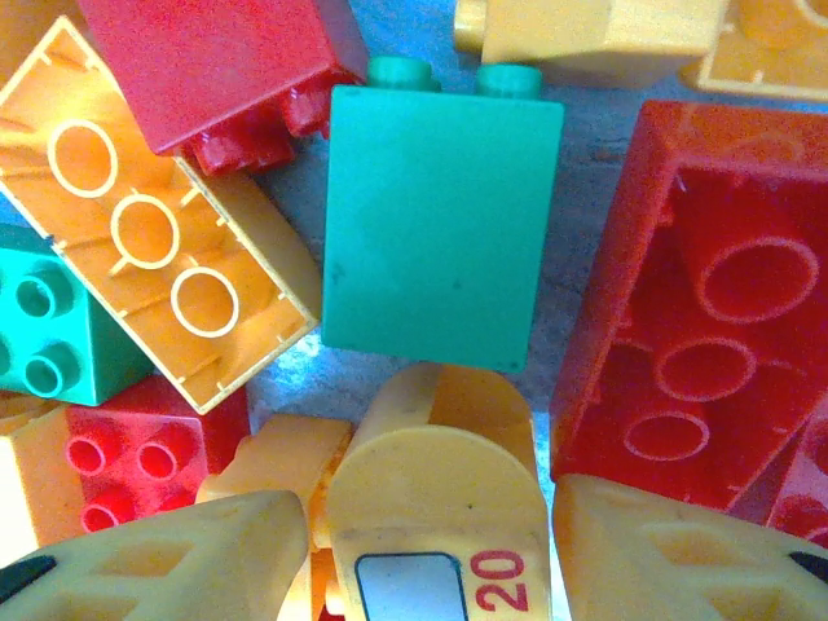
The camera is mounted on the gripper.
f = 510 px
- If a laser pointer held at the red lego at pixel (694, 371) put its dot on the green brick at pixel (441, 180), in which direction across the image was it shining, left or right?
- Left.
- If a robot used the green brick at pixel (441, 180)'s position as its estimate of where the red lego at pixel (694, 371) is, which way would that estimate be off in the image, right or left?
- Left.
